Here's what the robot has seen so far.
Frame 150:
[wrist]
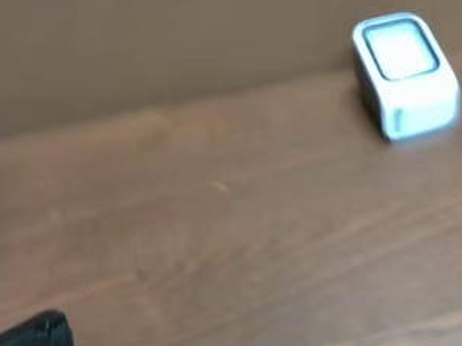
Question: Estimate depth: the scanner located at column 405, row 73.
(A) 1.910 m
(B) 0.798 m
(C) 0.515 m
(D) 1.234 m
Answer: (C) 0.515 m

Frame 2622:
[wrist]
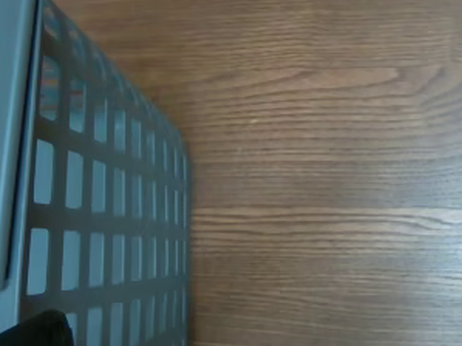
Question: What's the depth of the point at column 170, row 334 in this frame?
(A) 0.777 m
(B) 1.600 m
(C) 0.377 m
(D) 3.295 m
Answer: (C) 0.377 m

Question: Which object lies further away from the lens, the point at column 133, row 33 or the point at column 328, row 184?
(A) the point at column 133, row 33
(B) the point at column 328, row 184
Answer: (A) the point at column 133, row 33

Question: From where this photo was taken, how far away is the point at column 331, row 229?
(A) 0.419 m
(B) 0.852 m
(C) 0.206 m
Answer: (A) 0.419 m

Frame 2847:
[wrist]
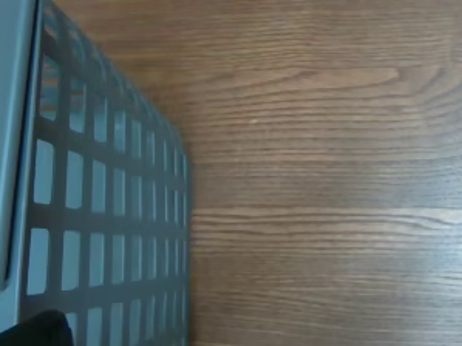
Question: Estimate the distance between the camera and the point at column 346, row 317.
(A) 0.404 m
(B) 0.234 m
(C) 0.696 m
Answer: (A) 0.404 m

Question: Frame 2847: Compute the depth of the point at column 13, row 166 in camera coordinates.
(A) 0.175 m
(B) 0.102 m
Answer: (A) 0.175 m

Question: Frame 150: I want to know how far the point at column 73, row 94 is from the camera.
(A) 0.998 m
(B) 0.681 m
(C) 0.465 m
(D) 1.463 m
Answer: (B) 0.681 m

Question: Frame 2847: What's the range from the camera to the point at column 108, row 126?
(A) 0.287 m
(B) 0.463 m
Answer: (A) 0.287 m

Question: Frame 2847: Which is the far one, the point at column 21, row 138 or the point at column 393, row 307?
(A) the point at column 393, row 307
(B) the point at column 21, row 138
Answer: (A) the point at column 393, row 307

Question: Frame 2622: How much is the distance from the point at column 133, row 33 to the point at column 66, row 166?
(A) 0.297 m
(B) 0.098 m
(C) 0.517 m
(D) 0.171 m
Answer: (A) 0.297 m

